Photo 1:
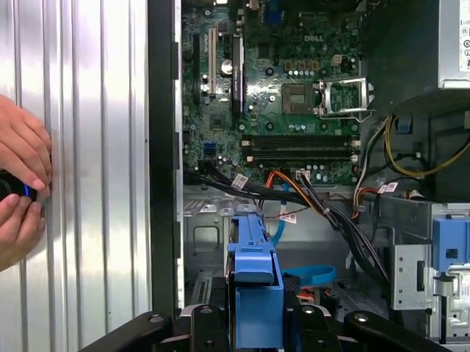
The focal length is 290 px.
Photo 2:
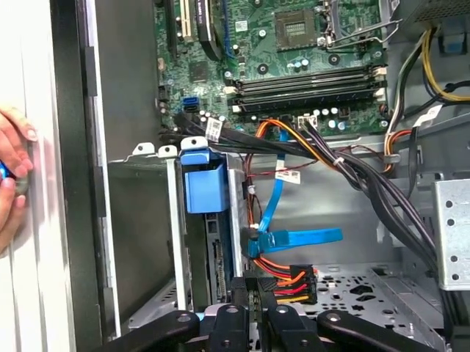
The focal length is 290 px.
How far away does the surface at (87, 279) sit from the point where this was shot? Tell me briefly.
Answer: Its depth is about 17.6 cm.
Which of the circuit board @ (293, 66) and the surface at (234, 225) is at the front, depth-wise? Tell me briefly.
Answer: Pretty sure it's the surface at (234, 225).
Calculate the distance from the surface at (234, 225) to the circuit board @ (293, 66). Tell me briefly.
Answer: Somewhere around 20.4 cm.
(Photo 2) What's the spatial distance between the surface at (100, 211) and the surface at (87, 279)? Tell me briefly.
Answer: That's roughly 4.2 cm.
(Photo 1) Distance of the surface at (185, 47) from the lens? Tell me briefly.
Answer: The camera is 39.2 cm from the surface at (185, 47).
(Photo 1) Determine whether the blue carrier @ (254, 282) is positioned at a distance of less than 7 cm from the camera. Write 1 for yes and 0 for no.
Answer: 0
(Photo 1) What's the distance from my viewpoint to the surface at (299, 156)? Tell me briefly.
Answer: The depth is 39.2 cm.
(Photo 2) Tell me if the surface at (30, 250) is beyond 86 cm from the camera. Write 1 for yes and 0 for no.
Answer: 0
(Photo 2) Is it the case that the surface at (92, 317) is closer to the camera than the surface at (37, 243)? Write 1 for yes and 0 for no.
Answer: 1
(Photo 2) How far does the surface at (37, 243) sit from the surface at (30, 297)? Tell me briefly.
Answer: Around 7.4 cm.
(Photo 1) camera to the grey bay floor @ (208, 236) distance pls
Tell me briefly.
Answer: Looks like 41.6 cm.
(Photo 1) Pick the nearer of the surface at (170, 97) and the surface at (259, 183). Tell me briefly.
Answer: The surface at (170, 97) is the nearer one.
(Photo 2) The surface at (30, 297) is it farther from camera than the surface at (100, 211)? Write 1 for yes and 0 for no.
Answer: 1
